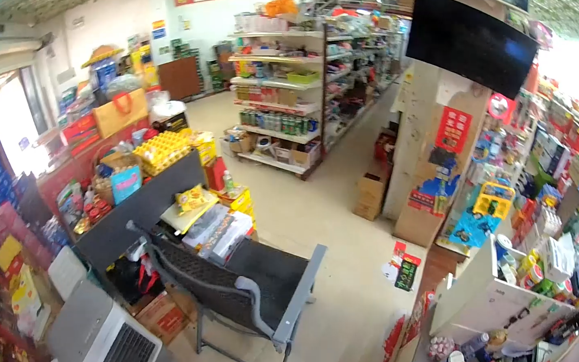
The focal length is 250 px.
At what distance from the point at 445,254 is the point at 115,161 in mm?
2807

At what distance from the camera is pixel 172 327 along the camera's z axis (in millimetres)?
1190

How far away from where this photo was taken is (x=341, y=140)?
3309 millimetres

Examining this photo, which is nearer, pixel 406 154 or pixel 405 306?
pixel 405 306

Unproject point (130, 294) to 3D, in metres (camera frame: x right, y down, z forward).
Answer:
(-1.026, 0.698, 1.233)

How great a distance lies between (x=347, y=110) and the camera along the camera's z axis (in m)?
3.45

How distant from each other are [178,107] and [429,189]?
188.8 centimetres

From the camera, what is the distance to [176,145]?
1.36 meters

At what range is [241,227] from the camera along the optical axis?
1527 mm

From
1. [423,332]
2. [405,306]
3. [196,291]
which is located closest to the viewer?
[423,332]

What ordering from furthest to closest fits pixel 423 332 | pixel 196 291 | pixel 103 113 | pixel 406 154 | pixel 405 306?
pixel 406 154 > pixel 405 306 > pixel 103 113 > pixel 196 291 > pixel 423 332

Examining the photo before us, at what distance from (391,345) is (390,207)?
3.811 feet

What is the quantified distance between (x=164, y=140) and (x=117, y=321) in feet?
3.56

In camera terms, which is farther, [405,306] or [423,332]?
[405,306]

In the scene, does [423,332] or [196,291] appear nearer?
[423,332]

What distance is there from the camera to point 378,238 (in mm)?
2233

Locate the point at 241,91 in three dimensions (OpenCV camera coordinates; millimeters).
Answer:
(-501, -940, 2466)

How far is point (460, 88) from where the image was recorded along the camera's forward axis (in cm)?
114.8

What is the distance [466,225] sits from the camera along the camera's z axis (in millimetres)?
1599

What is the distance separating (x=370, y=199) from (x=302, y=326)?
129.2cm

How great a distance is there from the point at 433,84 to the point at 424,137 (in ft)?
1.24

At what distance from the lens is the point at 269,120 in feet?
8.32

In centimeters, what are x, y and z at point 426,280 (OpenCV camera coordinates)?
(111.6, 78.2, 169.0)
